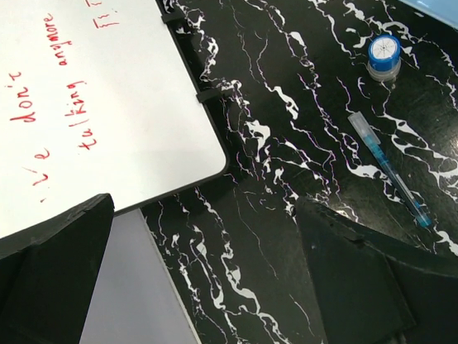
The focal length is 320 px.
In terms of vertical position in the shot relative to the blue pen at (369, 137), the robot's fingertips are further down.
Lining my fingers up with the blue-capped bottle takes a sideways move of 0.176 m right.
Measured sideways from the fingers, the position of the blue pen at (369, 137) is 0.184 m right.
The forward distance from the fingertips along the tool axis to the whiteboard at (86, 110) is 0.248 m.
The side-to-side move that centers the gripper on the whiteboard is 0.163 m left.
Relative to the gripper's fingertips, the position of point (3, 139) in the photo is higher.
